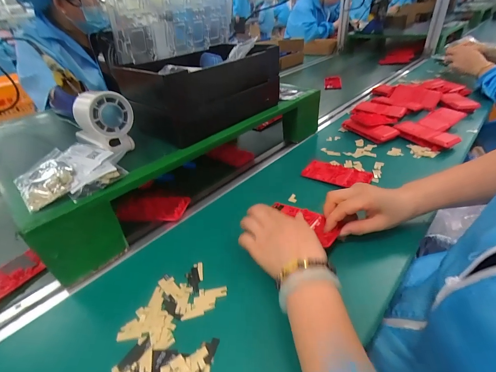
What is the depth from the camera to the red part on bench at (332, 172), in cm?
51.6
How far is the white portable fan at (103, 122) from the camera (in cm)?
40.8
